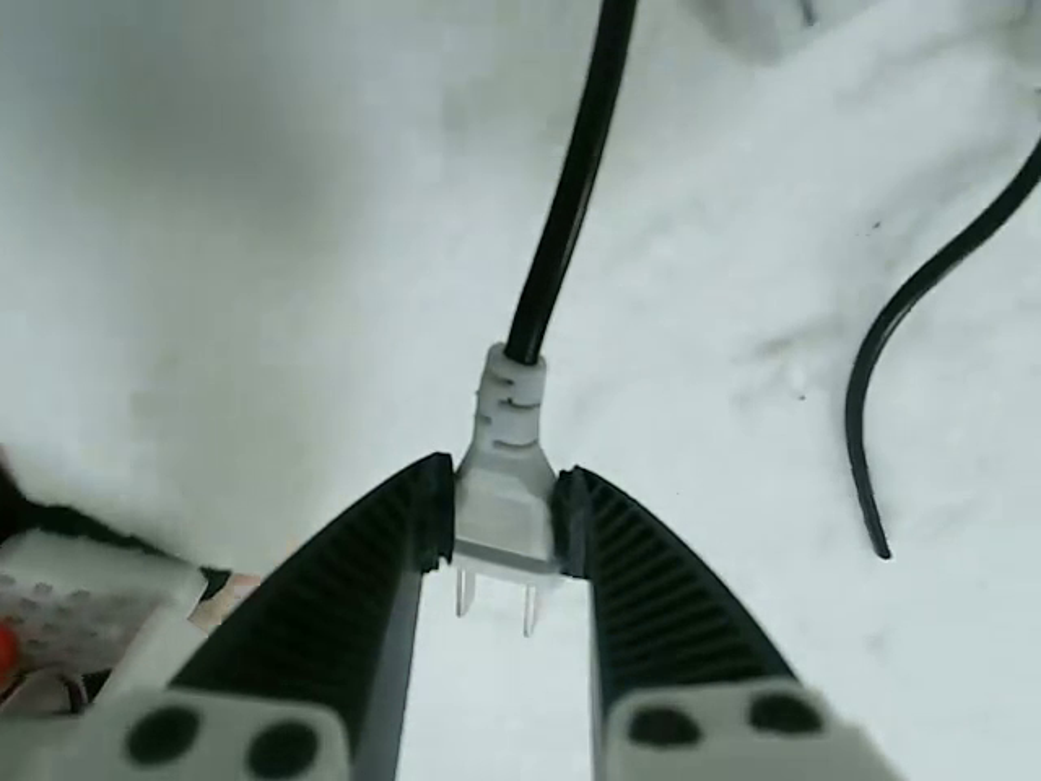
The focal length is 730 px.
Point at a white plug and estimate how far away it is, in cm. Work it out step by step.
Pixel: (505, 480)
Edge pixels: (457, 489), (552, 489)
Size in pixels = 552 − 457 = 95 px
Actual size ≈ 1.6 cm
Depth = focal length × actual size ÷ size in pixels = 730 × 1.6 ÷ 95 = 12.3 cm
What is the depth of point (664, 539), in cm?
10.9
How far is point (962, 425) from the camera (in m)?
0.197
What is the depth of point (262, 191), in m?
0.171
